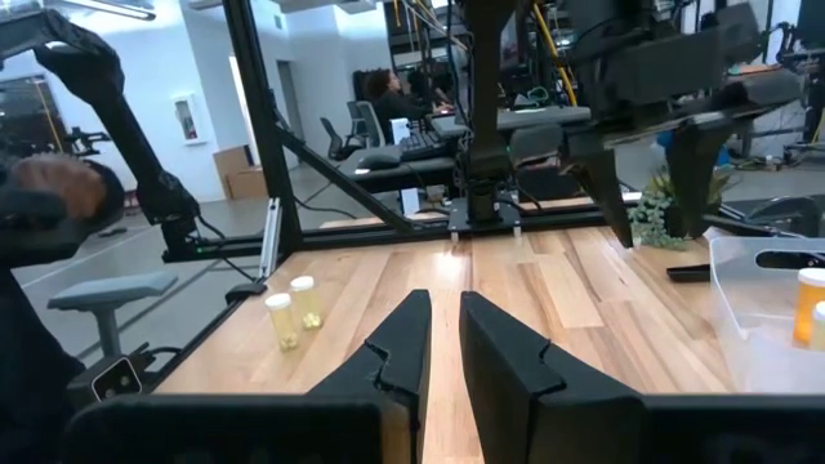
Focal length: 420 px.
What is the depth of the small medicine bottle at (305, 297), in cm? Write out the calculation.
Real size ≈ 6.4 cm
Edges: (301, 278), (313, 328)
Size in the image = √((313 - 301)² + (328 - 278)²) = 51 px
Distance = focal length · real size / size in the image = 420 · 6.4 / 51 = 52.7 cm
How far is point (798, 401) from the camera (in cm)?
3.5
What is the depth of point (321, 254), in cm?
76.3
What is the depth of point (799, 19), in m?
3.467
